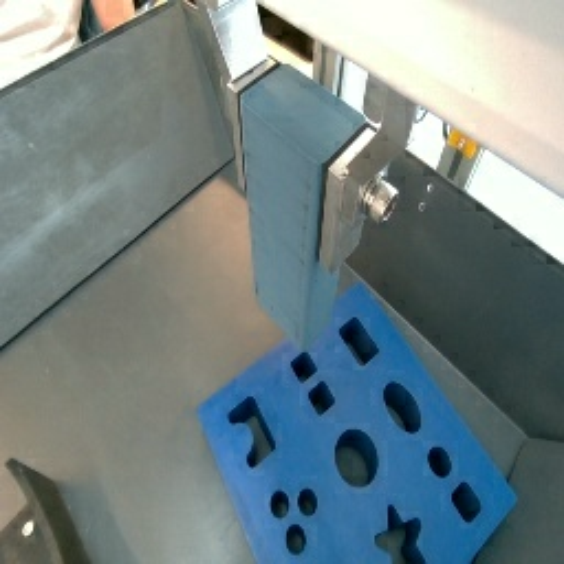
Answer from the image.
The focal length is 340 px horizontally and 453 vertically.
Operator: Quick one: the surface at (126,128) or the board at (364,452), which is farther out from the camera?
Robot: I'd go with the surface at (126,128).
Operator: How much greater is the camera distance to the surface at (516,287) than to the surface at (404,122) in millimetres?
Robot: Approximately 250 mm.
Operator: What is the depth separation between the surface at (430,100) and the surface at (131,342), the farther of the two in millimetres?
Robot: My estimate is 376 mm.
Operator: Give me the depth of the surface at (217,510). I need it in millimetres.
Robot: Roughly 363 mm from the viewpoint.
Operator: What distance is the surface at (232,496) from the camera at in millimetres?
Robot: It's about 323 mm away.
